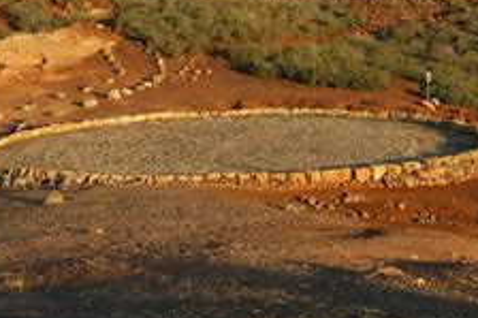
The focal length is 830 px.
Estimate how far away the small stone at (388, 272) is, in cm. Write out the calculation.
Opposite edges: (373, 271), (404, 273)
Physical span ≈ 31.6 cm
Span in pixels = sqrt((404 - 373)^2 + (273 - 271)^2) = 31 px
Distance from the camera = focal length * physical span / span in pixels = 830 * 31.6 / 31 = 846.1 cm
